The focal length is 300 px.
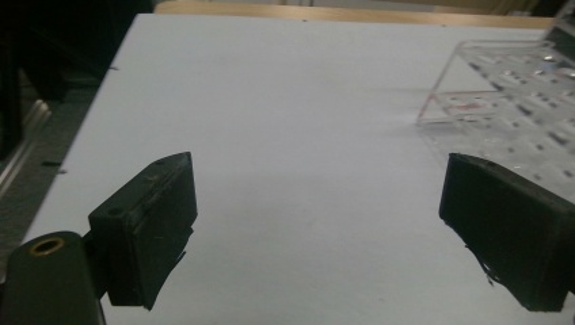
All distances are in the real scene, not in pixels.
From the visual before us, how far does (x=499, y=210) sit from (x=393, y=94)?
0.732 feet

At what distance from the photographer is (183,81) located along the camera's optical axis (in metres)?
0.262

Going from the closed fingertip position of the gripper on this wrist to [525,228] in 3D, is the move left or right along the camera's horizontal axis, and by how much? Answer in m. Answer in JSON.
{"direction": "right", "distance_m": 0.048}

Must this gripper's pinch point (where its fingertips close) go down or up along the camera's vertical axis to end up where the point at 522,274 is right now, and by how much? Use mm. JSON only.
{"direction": "down", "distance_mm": 26}

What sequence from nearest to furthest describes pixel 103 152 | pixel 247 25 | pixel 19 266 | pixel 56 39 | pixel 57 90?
pixel 19 266
pixel 103 152
pixel 247 25
pixel 56 39
pixel 57 90

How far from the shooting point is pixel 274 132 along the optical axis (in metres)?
0.230

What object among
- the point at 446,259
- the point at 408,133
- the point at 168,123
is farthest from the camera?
the point at 408,133

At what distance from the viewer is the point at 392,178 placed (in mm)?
210

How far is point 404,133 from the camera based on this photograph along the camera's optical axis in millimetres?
244

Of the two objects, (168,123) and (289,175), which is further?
(168,123)

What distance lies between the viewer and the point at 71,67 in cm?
123.5

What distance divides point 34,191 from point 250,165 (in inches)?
42.87

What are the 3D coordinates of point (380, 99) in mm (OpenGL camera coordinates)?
(86, 59, -274)

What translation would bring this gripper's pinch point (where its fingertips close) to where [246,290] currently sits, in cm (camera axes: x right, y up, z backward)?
(-3.1, -6.3, -3.7)

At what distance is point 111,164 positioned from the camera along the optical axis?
193mm

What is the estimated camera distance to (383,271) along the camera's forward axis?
162 mm

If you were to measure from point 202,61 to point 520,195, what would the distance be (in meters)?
0.279

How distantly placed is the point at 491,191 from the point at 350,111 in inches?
7.23

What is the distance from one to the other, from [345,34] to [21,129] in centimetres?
123.4

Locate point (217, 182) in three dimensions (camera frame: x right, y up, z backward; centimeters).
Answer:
(-4.6, -1.3, -19.2)

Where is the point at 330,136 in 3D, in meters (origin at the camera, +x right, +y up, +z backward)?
(0.034, 0.021, -0.233)

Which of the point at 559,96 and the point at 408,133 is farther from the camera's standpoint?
the point at 408,133

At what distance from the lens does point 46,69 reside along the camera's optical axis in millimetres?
1159

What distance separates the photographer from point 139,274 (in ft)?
0.214

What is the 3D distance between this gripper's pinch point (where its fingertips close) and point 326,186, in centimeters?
9.0

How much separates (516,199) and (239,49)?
0.956 feet

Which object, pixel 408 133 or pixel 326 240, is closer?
pixel 326 240
